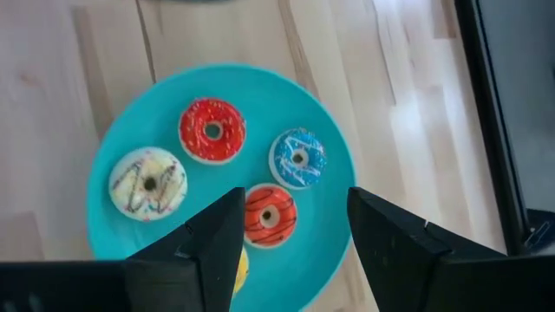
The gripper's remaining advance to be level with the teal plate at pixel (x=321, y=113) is 13.7 cm.
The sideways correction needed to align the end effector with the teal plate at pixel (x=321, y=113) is 2.7 cm right.
